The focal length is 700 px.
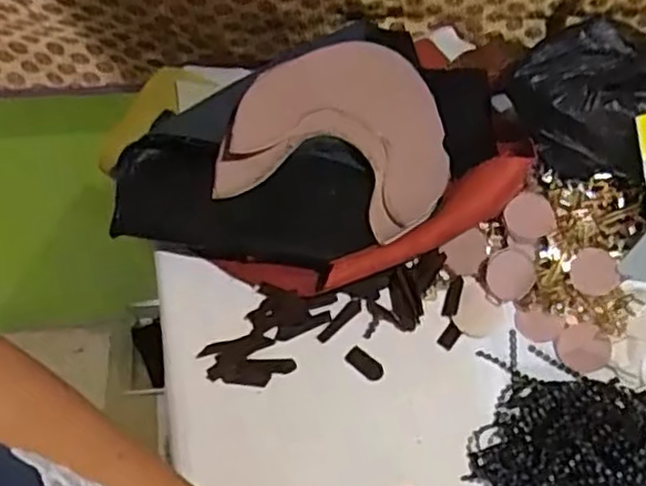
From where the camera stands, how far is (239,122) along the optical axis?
1.697ft

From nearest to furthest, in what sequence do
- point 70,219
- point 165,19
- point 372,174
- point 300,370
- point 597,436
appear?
point 597,436 → point 300,370 → point 372,174 → point 165,19 → point 70,219

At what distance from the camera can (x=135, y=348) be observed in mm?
1335

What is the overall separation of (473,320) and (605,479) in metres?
0.132

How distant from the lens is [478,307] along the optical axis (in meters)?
0.505

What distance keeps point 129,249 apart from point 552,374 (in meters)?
0.698

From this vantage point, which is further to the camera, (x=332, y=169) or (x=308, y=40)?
(x=308, y=40)

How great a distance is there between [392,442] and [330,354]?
0.234 ft

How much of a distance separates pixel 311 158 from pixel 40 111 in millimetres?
412

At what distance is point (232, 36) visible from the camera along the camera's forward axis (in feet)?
2.046

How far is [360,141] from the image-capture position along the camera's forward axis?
54.1 centimetres

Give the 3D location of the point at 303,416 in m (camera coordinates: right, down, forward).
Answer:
(-0.013, 0.116, 0.474)

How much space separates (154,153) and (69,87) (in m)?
0.231

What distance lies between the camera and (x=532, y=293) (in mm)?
503

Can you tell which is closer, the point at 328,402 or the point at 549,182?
the point at 328,402

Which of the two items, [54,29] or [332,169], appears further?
[54,29]

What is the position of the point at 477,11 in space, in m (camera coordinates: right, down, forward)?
(0.137, -0.206, 0.627)

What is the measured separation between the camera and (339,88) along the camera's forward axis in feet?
1.807

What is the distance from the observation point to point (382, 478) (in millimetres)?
453

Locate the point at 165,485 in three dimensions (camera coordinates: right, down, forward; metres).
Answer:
(-0.084, 0.130, 0.378)

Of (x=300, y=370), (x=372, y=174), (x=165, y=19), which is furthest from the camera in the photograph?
(x=165, y=19)

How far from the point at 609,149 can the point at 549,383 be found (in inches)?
6.85

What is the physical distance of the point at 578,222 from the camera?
20.63 inches
